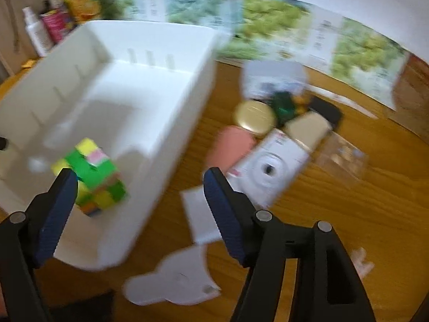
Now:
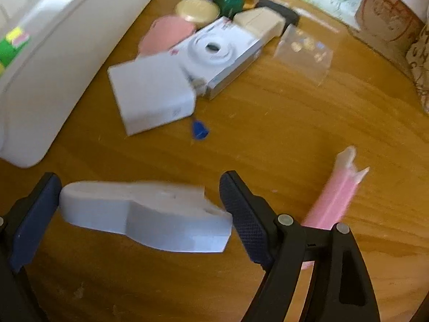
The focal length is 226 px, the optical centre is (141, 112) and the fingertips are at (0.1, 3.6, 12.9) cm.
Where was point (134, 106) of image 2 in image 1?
[205, 234]
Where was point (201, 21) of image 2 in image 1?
[258, 132]
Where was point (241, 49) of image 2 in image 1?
[293, 169]
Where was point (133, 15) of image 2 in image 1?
[196, 122]
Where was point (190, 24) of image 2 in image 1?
[249, 137]
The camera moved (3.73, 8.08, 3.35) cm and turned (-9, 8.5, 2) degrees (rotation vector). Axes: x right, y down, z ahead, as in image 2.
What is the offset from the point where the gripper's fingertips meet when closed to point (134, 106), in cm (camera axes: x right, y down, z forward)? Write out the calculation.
Match in image 1: (205, 234)
Lens distortion: too large to triangulate
Estimated depth ≈ 15.7 cm
Right of the camera = (x - centre x) · depth / focal length = (134 - 141) · 15.7 / 226 = -0.5 cm
Down from the camera = (y - centre y) · depth / focal length = (106 - 112) · 15.7 / 226 = -0.4 cm
From the fingertips = (right, down, depth) - fingertips = (-0.5, -0.4, 15.7) - (0.1, 3.6, 12.9) = (-0.6, -4.0, 2.8) cm
Between the fingers? no
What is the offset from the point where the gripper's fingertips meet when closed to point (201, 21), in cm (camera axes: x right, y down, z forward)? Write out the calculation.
Match in image 1: (258, 132)
Lens distortion: too large to triangulate
Estimated depth ≈ 22.8 cm
Right of the camera ≈ 6.6 cm
Down from the camera ≈ -10.0 cm
From the fingertips = (right, down, depth) - fingertips = (6.6, -10.0, 22.8) - (0.1, 3.6, 12.9) = (6.5, -13.6, 9.9) cm
Between the fingers? no
